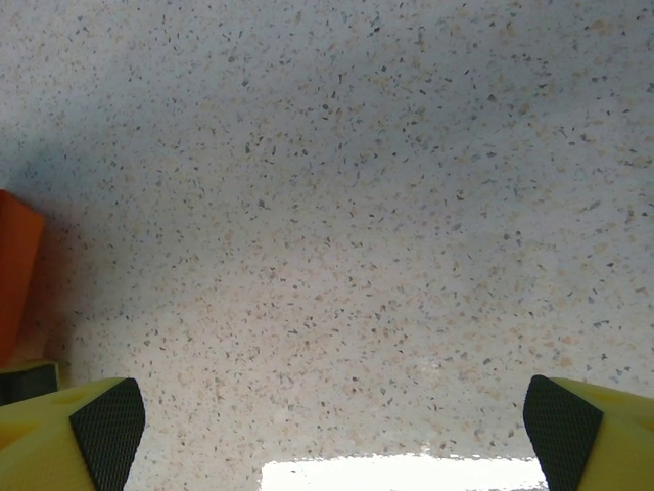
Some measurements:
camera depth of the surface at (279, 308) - 206 mm
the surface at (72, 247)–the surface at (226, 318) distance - 128 mm
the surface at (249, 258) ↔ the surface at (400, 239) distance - 81 mm
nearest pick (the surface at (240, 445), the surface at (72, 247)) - The surface at (240, 445)
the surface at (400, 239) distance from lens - 185 mm
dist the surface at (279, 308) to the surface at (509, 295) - 109 mm
